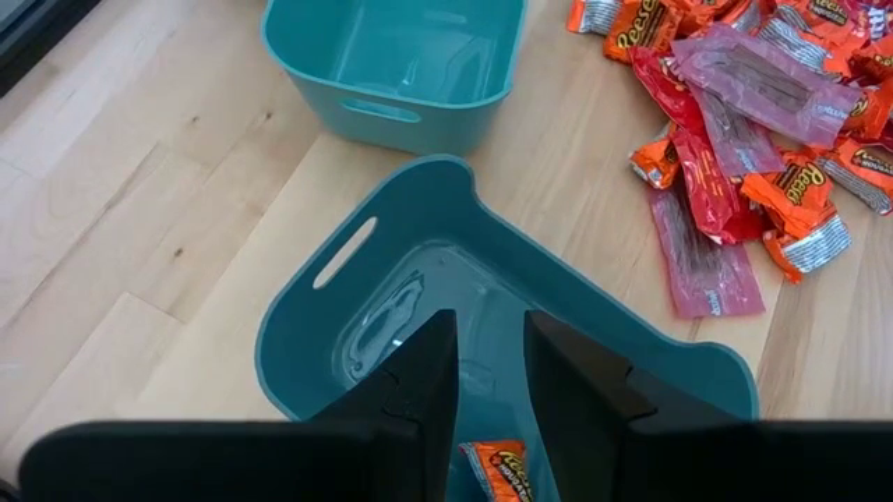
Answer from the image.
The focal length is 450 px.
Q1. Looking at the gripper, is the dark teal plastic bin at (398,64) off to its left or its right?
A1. left

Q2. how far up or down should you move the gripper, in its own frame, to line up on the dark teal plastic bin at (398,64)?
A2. up 7.4 cm

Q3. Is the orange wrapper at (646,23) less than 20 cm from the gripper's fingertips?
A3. nope

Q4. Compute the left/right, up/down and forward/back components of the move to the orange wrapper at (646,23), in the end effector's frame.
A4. right 13.3 cm / up 10.3 cm / forward 27.2 cm

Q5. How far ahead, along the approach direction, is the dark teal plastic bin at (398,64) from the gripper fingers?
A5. 26.5 cm

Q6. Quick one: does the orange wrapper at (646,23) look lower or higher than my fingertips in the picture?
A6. higher

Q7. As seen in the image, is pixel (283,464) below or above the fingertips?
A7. below

